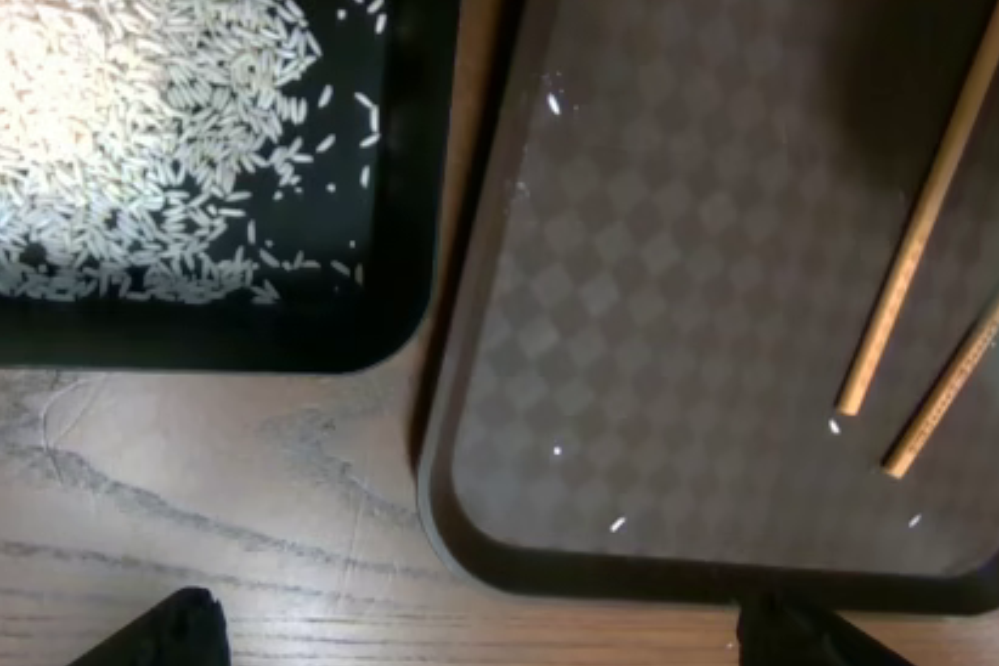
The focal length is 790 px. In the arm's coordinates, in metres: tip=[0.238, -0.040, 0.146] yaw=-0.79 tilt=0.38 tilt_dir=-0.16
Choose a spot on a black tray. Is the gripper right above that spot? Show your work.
Black tray: pixel (334, 331)
Going straight down, the gripper lands at: (338, 385)
Gap right in the picture ≈ 0.003 m
Gap up in the picture ≈ 0.007 m
Picture right, in the arm's axes = (cos(yaw), sin(yaw)) = (cos(-0.79), sin(-0.79)) = (0.704, -0.710)
Picture up, in the arm's axes = (-sin(yaw), cos(yaw)) = (0.710, 0.704)
Move = gap right × picture right + gap up × picture up = 0.003 × (0.704, -0.710) + 0.007 × (0.710, 0.704) = (0.007, 0.003) m
Goal = tip + move = (0.238, -0.040) + (0.007, 0.003) = (0.245, -0.037) m
Distance to move = √(0.007² + 0.003²) = 0.008 m
Lined up (within 0.02 m)? 0.008 < 0.02, so yes
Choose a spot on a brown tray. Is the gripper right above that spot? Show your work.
Brown tray: pixel (744, 52)
Going straight down, the gripper lands at: (338, 385)
Gap right in the picture ≈ 0.137 m
Gap up in the picture ≈ 0.090 m
Picture right, in the arm's axes = (cos(yaw), sin(yaw)) = (cos(-0.79), sin(-0.79)) = (0.704, -0.710)
Picture up, in the arm's axes = (-sin(yaw), cos(yaw)) = (0.710, 0.704)
Move = gap right × picture right + gap up × picture up = 0.137 × (0.704, -0.710) + 0.090 × (0.710, 0.704) = (0.160, -0.034) m
Goal = tip + move = (0.238, -0.040) + (0.160, -0.034) = (0.398, -0.074) m
Distance to move = √(0.160² + (-0.034)²) = 0.164 m
Lined up (within 0.02 m)? 0.164 ≥ 0.02, so no
